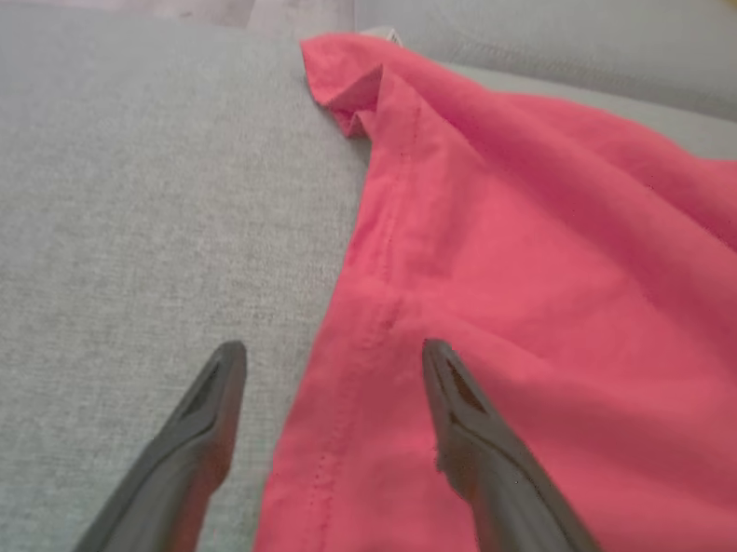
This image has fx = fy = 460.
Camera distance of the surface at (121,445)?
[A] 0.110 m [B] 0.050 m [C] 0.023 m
A
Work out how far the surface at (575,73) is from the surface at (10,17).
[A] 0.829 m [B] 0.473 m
B
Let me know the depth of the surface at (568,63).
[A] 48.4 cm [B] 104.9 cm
A
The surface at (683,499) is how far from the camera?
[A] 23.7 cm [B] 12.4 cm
B
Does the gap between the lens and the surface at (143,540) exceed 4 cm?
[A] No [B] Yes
B
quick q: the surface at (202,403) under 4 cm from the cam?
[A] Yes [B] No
B
